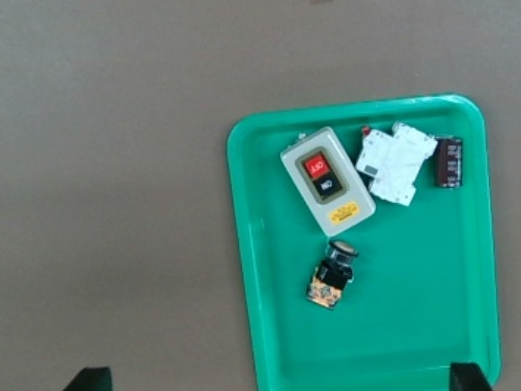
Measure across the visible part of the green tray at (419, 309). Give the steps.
Physical span ≈ 26.4 cm
Edges: (242, 268), (492, 242)
Apparent span = √((492 − 242)² + (268 − 242)²) = 251 px
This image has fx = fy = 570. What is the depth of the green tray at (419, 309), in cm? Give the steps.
Depth = focal length × physical span ÷ apparent span = 570 × 26.4 ÷ 251 = 60.0 cm
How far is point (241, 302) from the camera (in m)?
0.63
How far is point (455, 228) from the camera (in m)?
0.62
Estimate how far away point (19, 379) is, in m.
0.64
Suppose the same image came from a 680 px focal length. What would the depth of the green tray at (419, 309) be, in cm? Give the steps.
Depth = focal length × physical span ÷ apparent span = 680 × 26.4 ÷ 251 = 71.5 cm
